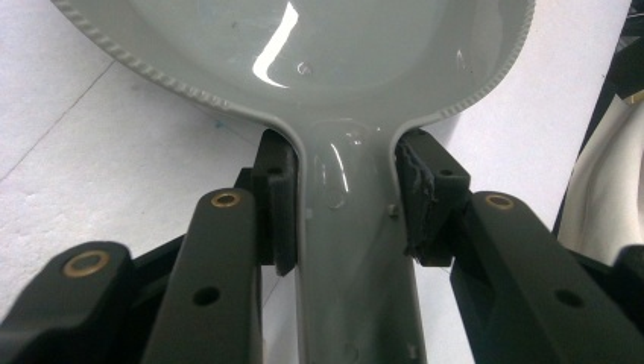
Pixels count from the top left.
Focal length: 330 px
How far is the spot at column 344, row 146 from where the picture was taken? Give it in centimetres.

about 10 cm

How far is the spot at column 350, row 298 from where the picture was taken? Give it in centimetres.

about 8 cm

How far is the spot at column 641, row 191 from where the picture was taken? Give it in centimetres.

about 25 cm

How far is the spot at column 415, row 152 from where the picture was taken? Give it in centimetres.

about 9 cm

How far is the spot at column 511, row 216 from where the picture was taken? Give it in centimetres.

about 7 cm

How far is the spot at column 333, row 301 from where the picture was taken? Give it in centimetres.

about 8 cm

